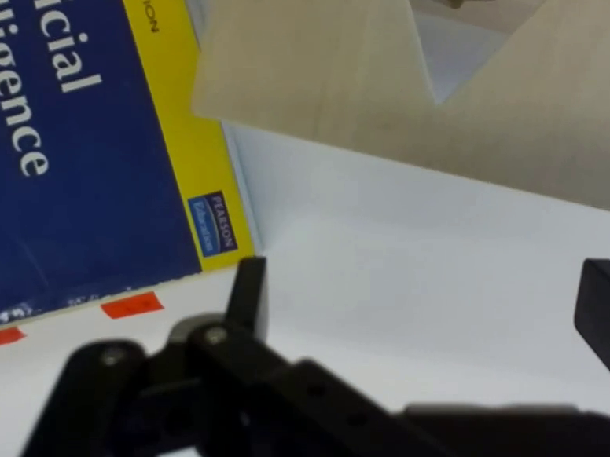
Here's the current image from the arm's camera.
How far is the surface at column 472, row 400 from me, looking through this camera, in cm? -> ~29.4cm
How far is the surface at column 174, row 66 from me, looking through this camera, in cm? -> ~23.3cm
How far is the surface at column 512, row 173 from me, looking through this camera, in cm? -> ~15.2cm
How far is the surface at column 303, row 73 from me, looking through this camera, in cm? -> ~14.7cm
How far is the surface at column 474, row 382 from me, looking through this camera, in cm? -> ~29.1cm
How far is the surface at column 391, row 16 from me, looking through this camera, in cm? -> ~14.4cm
